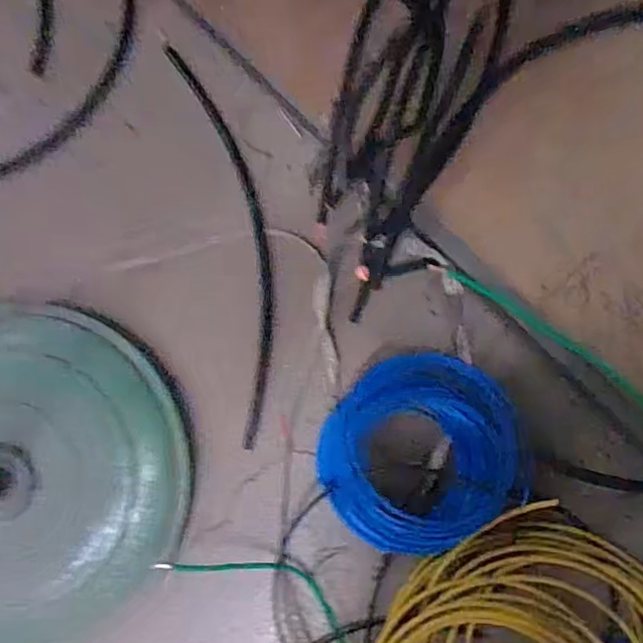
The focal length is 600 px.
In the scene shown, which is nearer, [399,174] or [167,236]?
[399,174]

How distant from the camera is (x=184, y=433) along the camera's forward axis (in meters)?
0.71

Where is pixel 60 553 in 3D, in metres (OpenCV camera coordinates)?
(-0.327, 0.291, 0.749)

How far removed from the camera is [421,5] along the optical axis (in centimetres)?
60.6

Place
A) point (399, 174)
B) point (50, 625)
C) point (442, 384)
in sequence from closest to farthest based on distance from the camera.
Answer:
point (399, 174), point (442, 384), point (50, 625)

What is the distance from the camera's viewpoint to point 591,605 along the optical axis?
0.64m

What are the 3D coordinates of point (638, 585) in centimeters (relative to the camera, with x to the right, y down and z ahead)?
(33.7, 28.0, 63.7)

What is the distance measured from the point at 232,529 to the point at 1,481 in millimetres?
264

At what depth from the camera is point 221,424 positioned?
0.71 meters

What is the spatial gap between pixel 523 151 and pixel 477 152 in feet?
0.15

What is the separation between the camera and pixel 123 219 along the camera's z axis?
0.71 meters

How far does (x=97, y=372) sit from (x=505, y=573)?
51.3 centimetres

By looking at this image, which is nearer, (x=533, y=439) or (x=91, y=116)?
(x=533, y=439)

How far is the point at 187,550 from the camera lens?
68.3cm

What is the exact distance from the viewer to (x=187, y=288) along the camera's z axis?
71.8 cm

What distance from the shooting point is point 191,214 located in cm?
71.7

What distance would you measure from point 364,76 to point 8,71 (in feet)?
1.90

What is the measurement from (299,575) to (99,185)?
1.709ft

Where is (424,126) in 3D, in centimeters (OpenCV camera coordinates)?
(10.5, -19.8, 61.0)

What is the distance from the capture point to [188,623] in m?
0.69

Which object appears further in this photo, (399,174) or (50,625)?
(50,625)

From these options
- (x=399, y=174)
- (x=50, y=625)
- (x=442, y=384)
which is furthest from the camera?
(x=50, y=625)

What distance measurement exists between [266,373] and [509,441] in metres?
0.29
